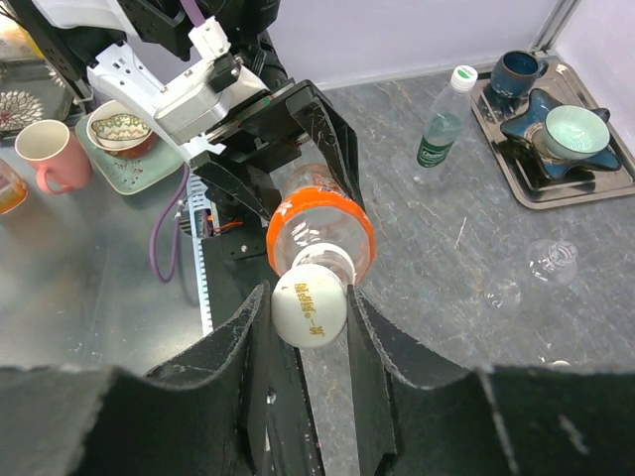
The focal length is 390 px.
Looking at the point at (x=44, y=135) and the point at (x=351, y=79), the camera sits closer to the point at (x=44, y=135).
The straight-line distance between the point at (x=248, y=59) and the point at (x=71, y=184) is 51.3 centimetres.
From the viewpoint of this photo, the point at (x=151, y=46) is 71.0 centimetres away.
The point at (x=123, y=227) lies at roughly 66.0 centimetres from the camera.
For the point at (x=248, y=59) versus the point at (x=103, y=282), closer to the camera is the point at (x=248, y=59).
